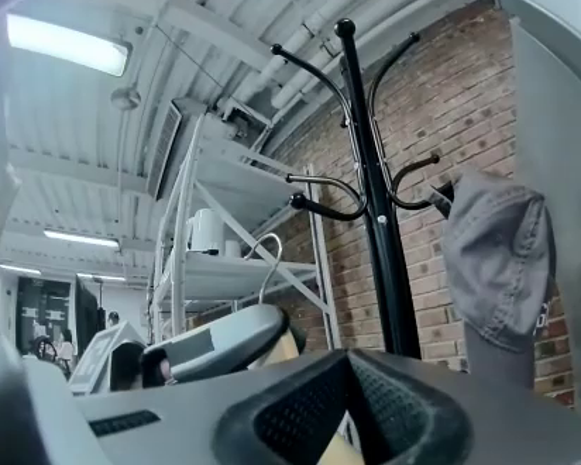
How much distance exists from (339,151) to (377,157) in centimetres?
92.6

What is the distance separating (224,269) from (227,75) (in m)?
1.496

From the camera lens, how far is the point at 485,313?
5.06 inches

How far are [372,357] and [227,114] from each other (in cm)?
168.9

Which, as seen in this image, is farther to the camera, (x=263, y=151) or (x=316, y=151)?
(x=263, y=151)

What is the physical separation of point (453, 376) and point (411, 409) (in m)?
0.024

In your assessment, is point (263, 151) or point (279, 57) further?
point (263, 151)

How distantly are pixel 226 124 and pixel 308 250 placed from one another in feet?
3.655

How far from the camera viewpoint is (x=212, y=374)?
0.377 ft

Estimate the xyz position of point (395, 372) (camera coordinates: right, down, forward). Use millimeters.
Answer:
(39, 57, 68)

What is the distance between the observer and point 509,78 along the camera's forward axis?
444mm

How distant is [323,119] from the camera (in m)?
1.313

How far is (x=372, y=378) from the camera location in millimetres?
75

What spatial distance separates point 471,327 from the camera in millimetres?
138

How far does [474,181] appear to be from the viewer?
0.544ft

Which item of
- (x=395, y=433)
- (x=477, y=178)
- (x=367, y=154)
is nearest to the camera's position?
(x=395, y=433)

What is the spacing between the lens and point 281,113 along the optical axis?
4.510ft

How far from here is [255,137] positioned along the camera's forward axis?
1.778 meters

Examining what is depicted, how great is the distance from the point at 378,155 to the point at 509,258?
22.2 cm

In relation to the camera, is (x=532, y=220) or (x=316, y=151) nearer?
(x=532, y=220)

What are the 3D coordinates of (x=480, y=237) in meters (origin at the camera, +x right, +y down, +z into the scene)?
(0.172, 0.002, 0.147)

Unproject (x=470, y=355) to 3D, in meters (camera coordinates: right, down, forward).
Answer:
(0.166, 0.120, 0.138)

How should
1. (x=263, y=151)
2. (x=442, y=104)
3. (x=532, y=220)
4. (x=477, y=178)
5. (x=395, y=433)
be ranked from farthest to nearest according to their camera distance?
(x=263, y=151) > (x=442, y=104) > (x=477, y=178) > (x=532, y=220) > (x=395, y=433)
